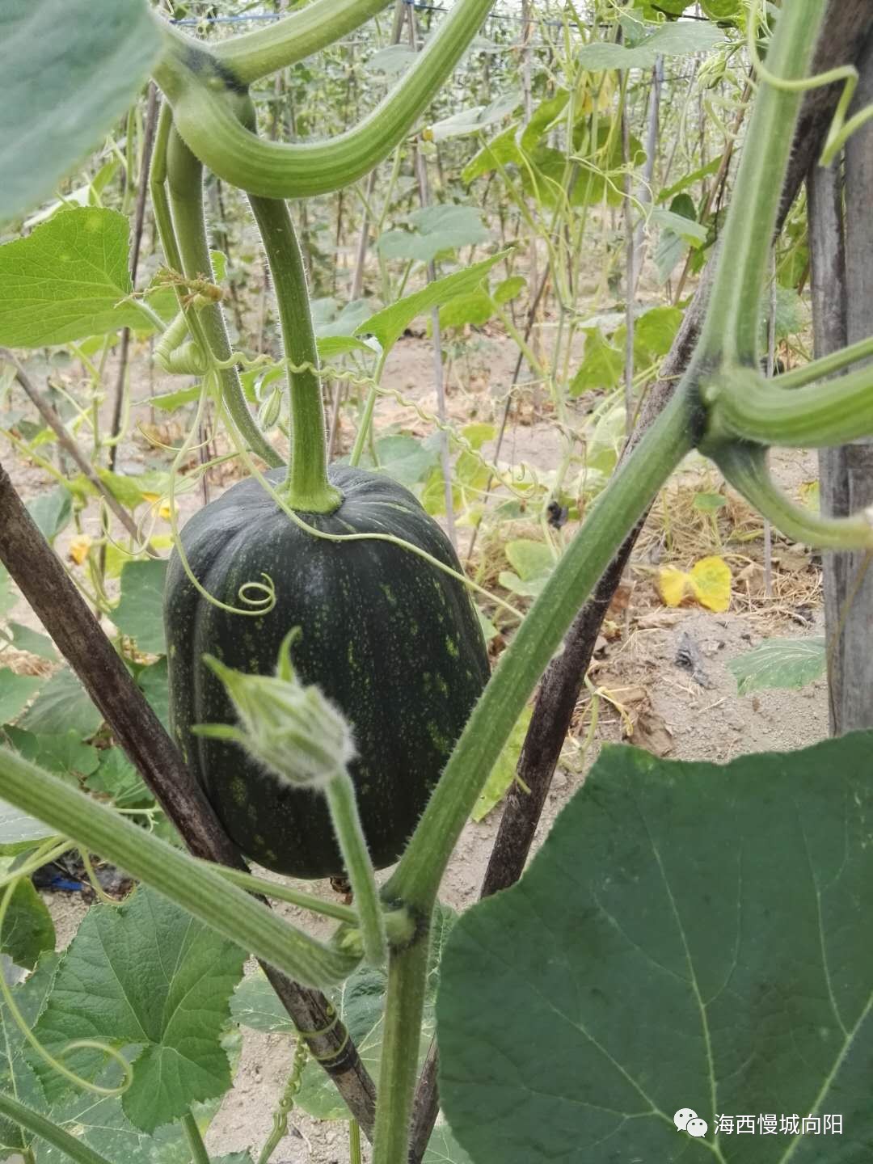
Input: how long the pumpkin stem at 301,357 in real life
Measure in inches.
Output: 5.5 in
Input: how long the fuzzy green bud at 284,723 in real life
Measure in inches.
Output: 2.3 in
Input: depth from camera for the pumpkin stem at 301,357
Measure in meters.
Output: 0.678 m
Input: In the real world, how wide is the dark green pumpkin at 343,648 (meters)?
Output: 0.163 m
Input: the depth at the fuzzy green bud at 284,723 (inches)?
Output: 19.3 in
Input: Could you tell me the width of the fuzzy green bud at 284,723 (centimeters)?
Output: 3.0 cm
